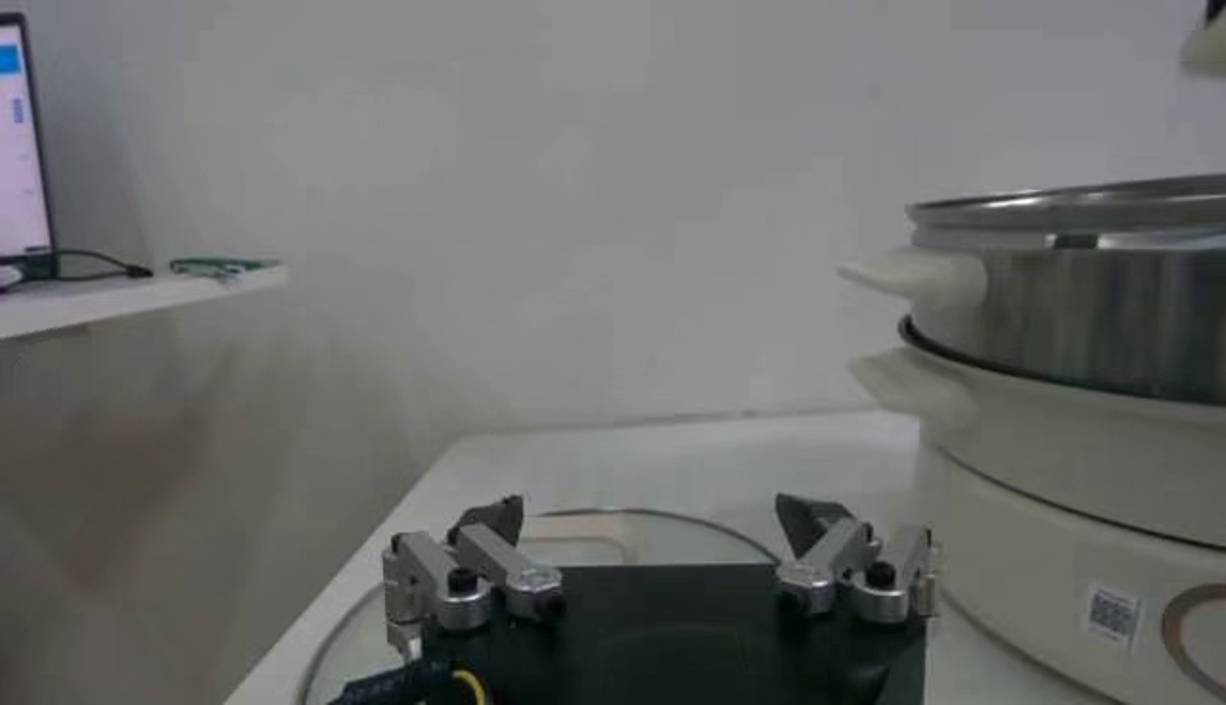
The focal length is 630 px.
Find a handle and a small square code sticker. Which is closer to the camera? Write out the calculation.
Handle: pixel (933, 278), depth ≈ 28.5 cm
Small square code sticker: pixel (1113, 608), depth ≈ 25.0 cm
Depths: 25.0 < 28.5
Closer: small square code sticker
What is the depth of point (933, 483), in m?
0.34
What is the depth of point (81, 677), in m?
0.84
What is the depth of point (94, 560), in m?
0.80
